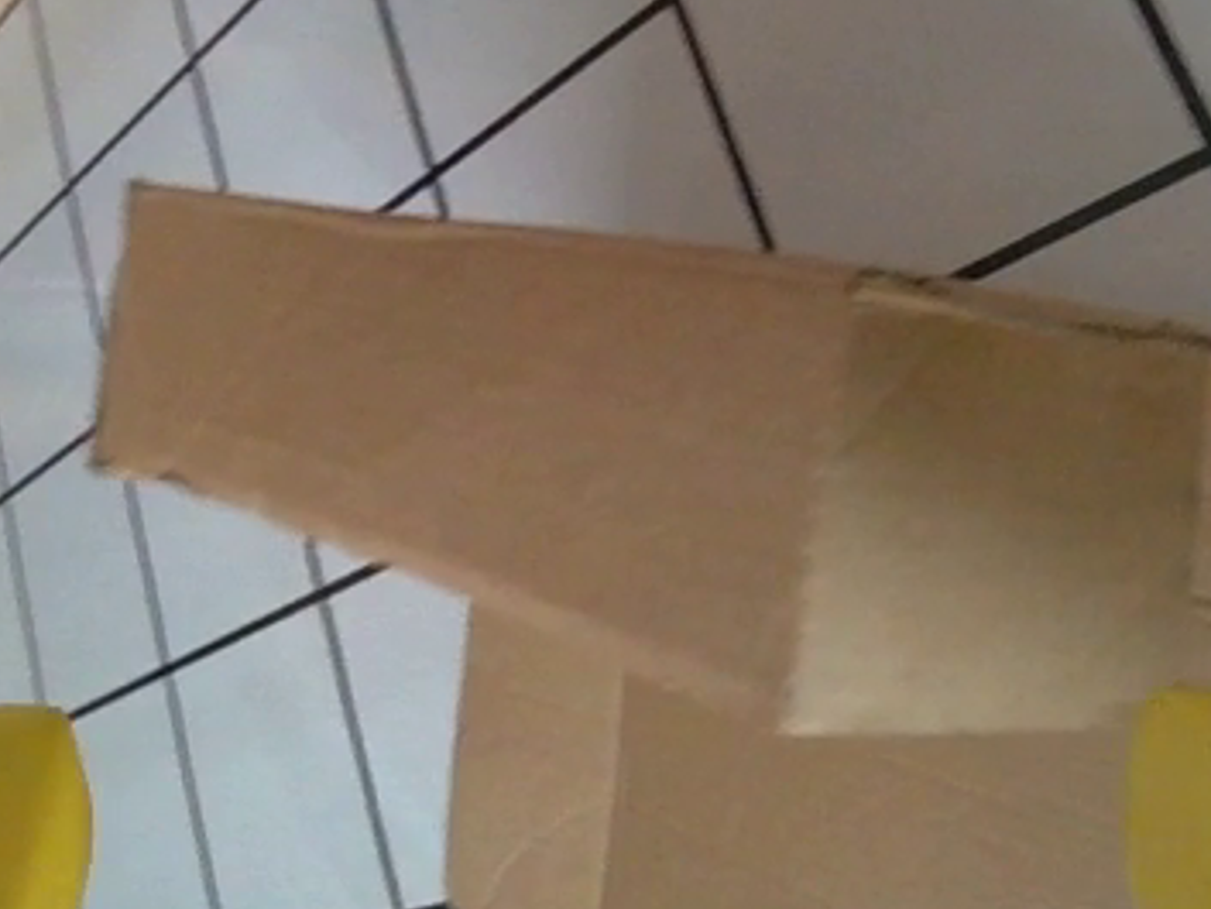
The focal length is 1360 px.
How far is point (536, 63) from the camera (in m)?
0.380
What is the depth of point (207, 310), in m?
0.216
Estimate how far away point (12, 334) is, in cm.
58.7
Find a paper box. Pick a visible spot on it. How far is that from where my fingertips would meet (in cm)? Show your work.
Where the fingertips would meet: at (598, 775), depth ≈ 9.3 cm
Paper box: at (831, 499), depth ≈ 13.9 cm
Forward = object depth − fingertip depth = 13.9 − 9.3 = 4.6 cm
Right of the fingertips ≈ 2.5 cm
Down from the fingertips ≈ -1.1 cm
Distance = √(forward² + right² + down²) = √(4.6² + 2.5² + (-1.1)²) = 5.3 cm
